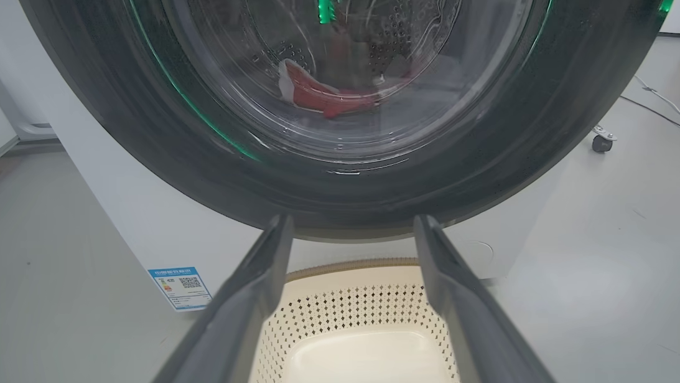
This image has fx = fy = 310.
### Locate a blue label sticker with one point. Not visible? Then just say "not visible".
column 179, row 287

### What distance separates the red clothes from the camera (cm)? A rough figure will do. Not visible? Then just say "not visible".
35

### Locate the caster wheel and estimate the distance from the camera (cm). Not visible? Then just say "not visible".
column 601, row 142, 83 centimetres

